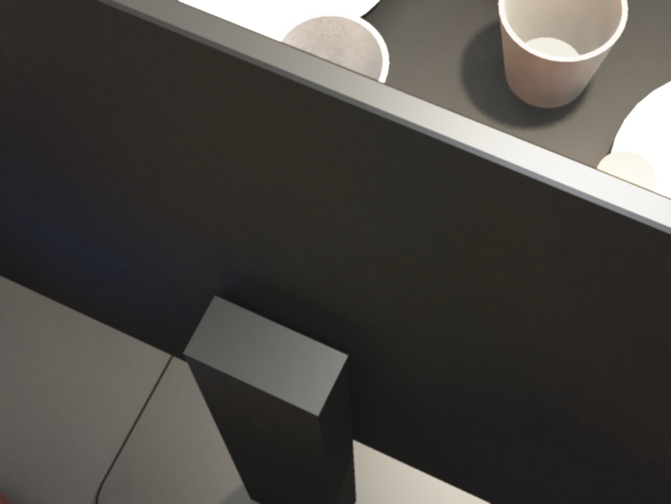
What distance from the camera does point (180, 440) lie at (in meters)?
0.710

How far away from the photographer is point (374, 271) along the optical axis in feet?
1.182

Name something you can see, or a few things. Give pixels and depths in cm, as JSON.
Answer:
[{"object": "cup", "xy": [557, 38], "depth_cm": 81.2}]

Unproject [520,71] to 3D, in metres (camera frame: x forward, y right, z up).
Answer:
(0.762, 0.116, 0.112)

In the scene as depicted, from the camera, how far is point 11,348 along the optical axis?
2.443 ft

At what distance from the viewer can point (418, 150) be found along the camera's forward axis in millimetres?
278

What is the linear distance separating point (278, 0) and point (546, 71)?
0.200 metres

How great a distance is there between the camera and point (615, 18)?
74.8 cm

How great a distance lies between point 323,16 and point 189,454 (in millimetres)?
268

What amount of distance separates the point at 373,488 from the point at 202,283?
0.281m

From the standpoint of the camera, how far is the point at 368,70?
0.745m

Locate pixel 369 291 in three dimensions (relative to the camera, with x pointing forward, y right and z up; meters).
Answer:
(0.378, 0.011, -0.012)

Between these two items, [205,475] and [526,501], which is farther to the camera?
[205,475]

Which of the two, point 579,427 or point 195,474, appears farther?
point 195,474

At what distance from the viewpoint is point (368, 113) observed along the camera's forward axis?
0.274m

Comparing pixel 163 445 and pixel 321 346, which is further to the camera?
pixel 163 445

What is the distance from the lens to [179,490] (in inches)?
27.49

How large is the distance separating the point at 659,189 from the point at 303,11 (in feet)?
0.860
